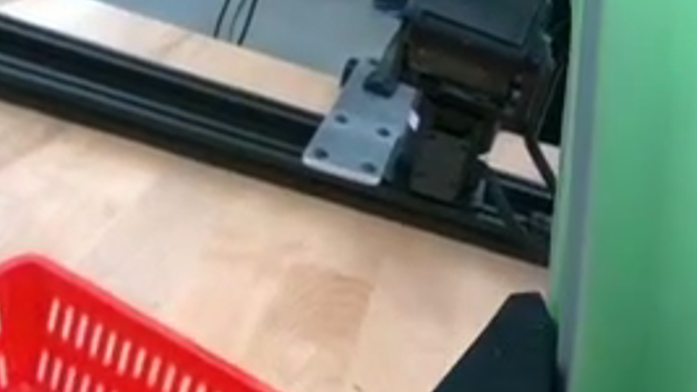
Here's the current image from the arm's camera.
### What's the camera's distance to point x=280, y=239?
500 mm.

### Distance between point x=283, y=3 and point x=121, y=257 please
They're about 2786 mm apart.

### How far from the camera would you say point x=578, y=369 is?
Its depth is about 65 mm.

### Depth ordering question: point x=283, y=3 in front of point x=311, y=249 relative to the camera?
No

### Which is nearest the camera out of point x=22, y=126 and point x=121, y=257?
Point x=121, y=257.

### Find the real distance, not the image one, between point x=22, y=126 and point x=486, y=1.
About 286 mm, straight-line.

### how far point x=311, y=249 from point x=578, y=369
I get 432 mm.

